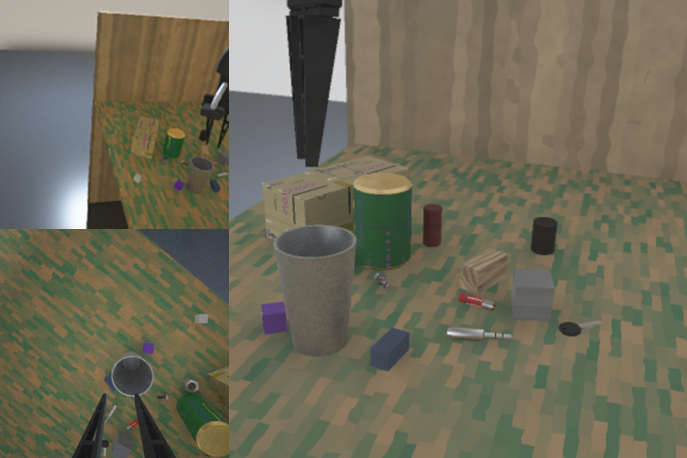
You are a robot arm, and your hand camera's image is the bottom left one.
Query: quick q: the can located at (206,426) farther from cam than the battery located at (132,425)?
Result: Nope.
Query: does the camera sit more than 480mm from the surface at (151,236)
Result: Yep.
Query: I'm wondering how far the nut located at (192,387) is from the cup located at (132,375). Roughly is fine.
Result: 169mm.
Query: Of the cup located at (132,375) and the surface at (46,387), which lies nearer to the camera?
Result: The cup located at (132,375).
